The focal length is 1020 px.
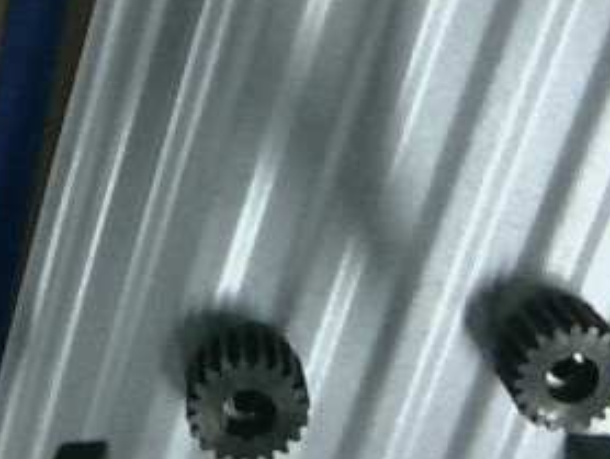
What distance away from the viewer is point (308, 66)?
173 millimetres

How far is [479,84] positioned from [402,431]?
6.8 centimetres

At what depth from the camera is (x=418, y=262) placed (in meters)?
0.188

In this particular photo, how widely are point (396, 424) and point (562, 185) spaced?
0.180 ft

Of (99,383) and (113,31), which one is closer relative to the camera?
(113,31)

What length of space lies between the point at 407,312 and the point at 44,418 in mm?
70

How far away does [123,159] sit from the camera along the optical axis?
0.176 m

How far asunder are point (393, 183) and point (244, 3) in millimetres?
42

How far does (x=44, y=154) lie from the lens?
177 mm

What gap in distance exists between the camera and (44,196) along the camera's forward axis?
0.178 meters

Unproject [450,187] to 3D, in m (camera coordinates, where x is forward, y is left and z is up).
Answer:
(0.183, -0.026, 0.008)

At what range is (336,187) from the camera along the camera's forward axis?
182mm

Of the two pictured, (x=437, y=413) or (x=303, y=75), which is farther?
(x=437, y=413)

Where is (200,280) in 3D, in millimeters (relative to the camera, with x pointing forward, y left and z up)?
(186, 19, -9)

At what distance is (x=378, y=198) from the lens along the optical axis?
0.183 m

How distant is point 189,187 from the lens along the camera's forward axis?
179 millimetres

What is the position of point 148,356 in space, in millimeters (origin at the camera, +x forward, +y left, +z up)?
(190, 29, -23)

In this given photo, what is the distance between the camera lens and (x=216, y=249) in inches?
7.24

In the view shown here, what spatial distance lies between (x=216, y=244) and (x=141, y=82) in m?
0.032
